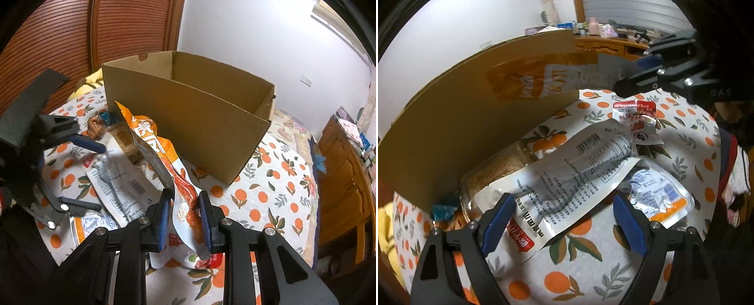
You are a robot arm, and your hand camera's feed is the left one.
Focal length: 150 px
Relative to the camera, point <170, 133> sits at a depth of 0.215 meters.
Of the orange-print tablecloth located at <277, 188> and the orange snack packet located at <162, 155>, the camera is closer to the orange snack packet.
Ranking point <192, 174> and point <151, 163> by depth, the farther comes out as point <192, 174>.
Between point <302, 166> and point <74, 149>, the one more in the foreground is point <74, 149>.
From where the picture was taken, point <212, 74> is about 0.336 meters away.
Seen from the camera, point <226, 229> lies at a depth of 0.068 meters.
